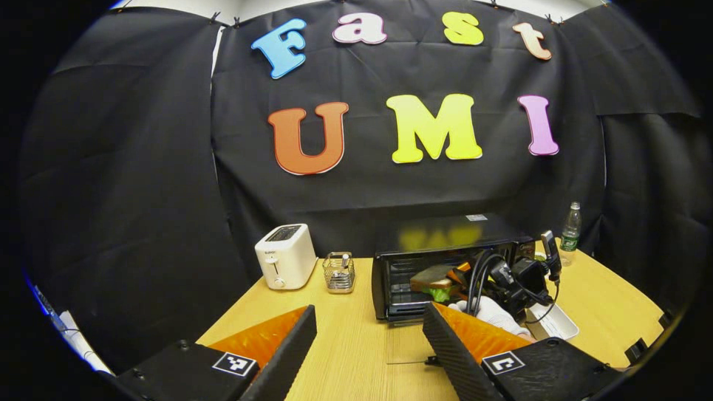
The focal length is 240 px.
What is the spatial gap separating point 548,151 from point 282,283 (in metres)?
1.118

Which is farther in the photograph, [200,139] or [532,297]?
[200,139]

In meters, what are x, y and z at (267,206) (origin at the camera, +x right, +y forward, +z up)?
(-0.343, 0.866, -0.024)

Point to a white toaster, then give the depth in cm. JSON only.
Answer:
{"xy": [285, 255], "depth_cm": 57.8}

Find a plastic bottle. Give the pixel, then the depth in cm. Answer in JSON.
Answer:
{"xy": [570, 228], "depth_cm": 46.0}

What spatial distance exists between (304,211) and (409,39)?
915mm

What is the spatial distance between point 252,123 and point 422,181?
2.297 ft

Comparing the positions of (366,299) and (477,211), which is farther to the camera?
(477,211)

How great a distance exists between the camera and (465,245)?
397 mm

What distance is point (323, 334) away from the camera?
42.4 centimetres

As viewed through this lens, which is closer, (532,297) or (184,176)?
(532,297)

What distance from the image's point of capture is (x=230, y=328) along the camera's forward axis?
0.420 meters

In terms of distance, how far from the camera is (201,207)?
73.1cm

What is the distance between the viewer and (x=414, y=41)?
74.8cm

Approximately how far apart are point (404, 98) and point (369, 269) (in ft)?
2.286

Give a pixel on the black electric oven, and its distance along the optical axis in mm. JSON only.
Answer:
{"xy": [445, 256], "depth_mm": 398}

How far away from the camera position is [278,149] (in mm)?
841

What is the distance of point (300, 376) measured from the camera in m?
0.298

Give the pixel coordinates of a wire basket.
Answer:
[339,273]

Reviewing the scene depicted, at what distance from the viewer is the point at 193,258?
670mm

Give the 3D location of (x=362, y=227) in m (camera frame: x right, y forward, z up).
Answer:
(0.021, 0.846, -0.109)
